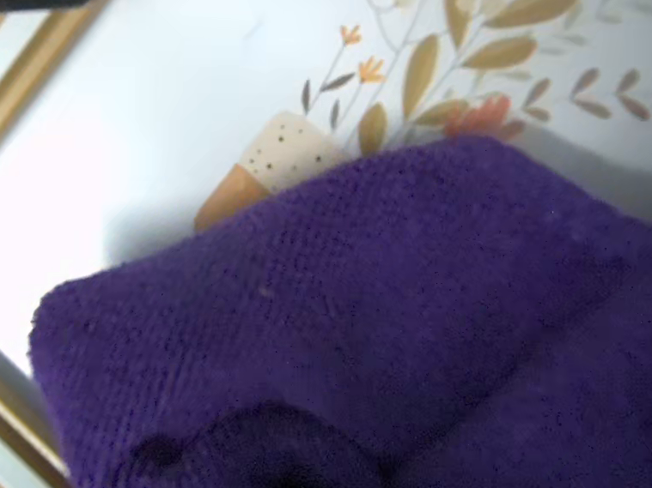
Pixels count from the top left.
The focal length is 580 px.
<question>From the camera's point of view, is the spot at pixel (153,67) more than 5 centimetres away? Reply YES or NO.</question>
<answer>YES.</answer>
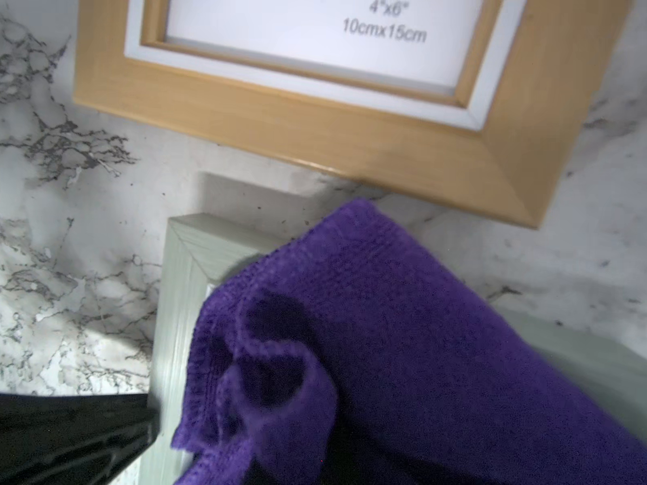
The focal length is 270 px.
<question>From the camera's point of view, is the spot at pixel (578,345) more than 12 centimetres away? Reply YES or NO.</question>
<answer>NO.</answer>
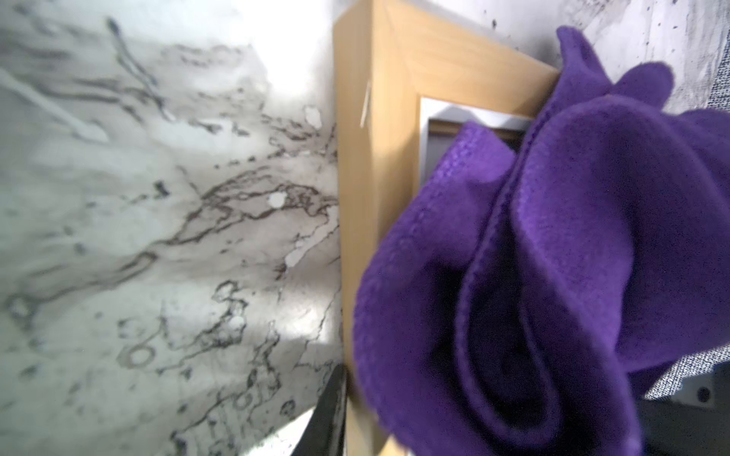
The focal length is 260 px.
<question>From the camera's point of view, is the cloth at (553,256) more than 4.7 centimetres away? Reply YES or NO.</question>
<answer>YES.</answer>
